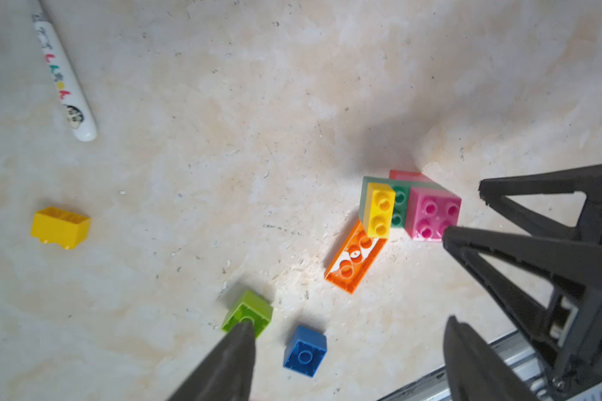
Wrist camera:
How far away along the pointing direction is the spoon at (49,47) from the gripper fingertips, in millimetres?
165
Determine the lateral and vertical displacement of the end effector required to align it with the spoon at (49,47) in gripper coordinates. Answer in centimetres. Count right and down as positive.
[-21, -6]
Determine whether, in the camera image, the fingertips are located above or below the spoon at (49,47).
below
